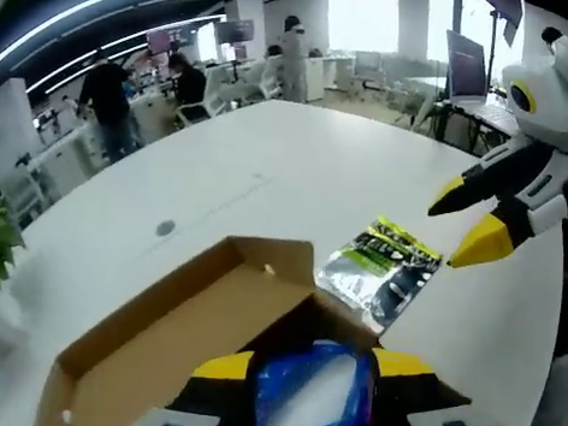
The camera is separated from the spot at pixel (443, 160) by 20.8 inches.
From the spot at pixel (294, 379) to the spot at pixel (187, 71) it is 109.9 inches.
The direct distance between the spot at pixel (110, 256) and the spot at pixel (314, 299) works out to 15.9 inches.
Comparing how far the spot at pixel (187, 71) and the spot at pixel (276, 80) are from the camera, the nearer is the spot at pixel (187, 71).
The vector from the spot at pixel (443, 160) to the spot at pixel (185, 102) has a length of 97.6 inches.
